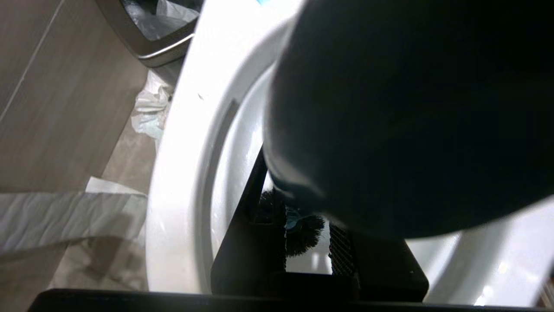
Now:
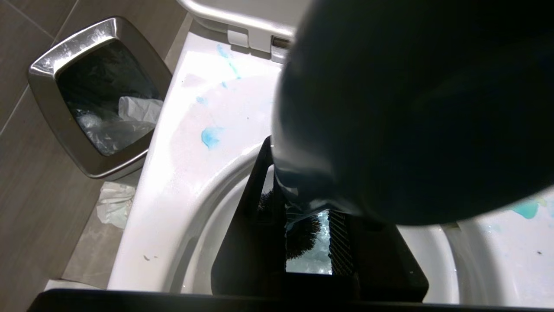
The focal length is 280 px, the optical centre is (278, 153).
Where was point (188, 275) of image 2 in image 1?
[230, 137]
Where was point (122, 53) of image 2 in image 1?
out of view
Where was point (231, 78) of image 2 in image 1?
out of view
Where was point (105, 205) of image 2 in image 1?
[139, 116]
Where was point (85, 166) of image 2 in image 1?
[132, 46]
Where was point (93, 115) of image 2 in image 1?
[137, 5]
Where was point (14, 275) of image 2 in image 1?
[64, 163]
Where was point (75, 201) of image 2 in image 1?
[113, 106]
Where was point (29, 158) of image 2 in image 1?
[76, 51]
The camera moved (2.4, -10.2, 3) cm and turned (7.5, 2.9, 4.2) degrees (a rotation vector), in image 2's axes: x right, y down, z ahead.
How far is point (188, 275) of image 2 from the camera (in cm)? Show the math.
Same point in image 1: (230, 137)
Lens distortion: small
Without the rotation = (230, 137) rotated by (-7.5, -2.9, -4.2) degrees = (215, 178)
Shift in y = 178 − 275 = -97 px
Pixels from centre = 178 − 153 = 25 px
Depth = (focal length × move down − pixels from centre × move ahead) ÷ shift = (280 × (-10.2) − 25 × 3) ÷ (-97) = (-2856 − 75) ÷ (-97) = -2931 ÷ (-97) = 30.2 cm
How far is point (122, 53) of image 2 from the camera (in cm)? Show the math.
Same point in image 1: out of view, so can't triangulate
Estimated depth ≈ 46.6 cm
